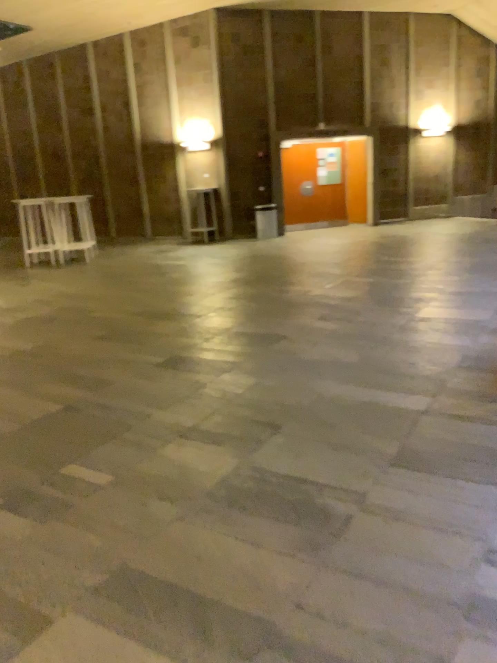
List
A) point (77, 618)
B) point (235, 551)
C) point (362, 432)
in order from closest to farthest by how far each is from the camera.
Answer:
point (77, 618) → point (235, 551) → point (362, 432)

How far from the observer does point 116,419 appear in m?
3.10

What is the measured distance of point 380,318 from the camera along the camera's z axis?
485cm

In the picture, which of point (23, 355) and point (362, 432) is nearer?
point (362, 432)

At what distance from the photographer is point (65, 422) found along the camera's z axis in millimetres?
3133

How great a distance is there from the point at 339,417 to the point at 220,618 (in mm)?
1491

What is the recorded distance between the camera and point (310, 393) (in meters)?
3.33

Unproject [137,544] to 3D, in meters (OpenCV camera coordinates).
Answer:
(-0.39, 0.78, 1.99)

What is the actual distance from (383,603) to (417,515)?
49cm

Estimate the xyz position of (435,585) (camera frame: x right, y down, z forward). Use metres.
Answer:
(0.56, 0.78, 1.67)

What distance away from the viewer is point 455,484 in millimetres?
2234

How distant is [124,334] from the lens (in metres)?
4.74

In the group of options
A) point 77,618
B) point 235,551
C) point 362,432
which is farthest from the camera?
point 362,432

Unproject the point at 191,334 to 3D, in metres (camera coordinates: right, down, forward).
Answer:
(-0.47, 0.08, 4.69)

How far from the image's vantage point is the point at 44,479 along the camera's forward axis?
2.51 metres

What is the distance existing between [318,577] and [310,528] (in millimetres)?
265

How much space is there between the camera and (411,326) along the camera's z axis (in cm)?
457

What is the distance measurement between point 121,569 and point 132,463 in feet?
2.48

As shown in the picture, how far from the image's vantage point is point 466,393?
10.3 ft

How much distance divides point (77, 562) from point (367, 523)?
1.03 meters

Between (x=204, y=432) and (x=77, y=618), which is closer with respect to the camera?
(x=77, y=618)

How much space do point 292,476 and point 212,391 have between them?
1.18m
